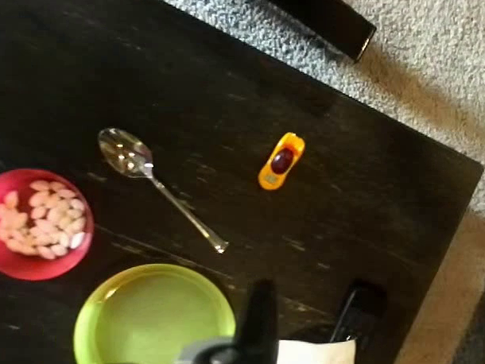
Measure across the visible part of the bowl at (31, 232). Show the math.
True span ≈ 12.9 cm
Endpoints: (31, 168), (31, 280)
Span in pixels = 280 - 168 = 112 px
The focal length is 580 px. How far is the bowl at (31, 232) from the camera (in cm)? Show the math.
Depth = focal length * true span / span in pixels = 580 * 12.9 / 112 = 66.8 cm
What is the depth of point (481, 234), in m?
1.265
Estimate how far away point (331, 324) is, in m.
0.779
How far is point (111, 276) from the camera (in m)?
0.703
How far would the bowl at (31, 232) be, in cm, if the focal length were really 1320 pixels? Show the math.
Depth = focal length * true span / span in pixels = 1320 * 12.9 / 112 = 152.0 cm
